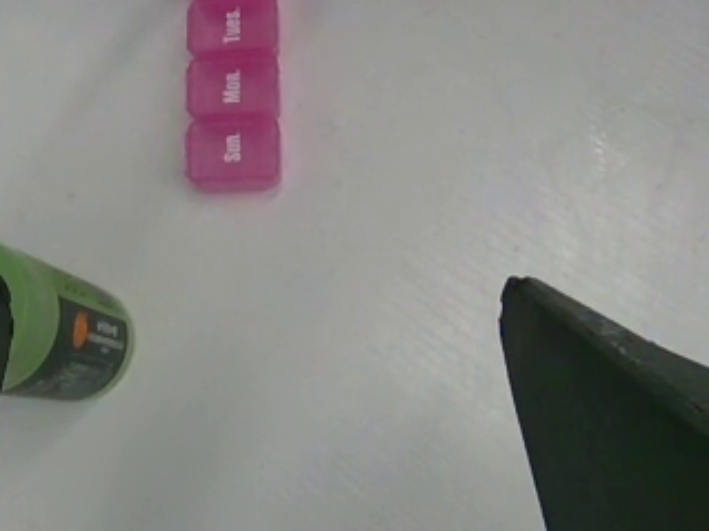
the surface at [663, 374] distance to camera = 10.5 cm
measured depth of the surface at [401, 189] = 36.8 cm
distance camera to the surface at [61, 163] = 38.2 cm
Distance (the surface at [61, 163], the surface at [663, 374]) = 32.9 cm
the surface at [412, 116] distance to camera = 37.3 cm
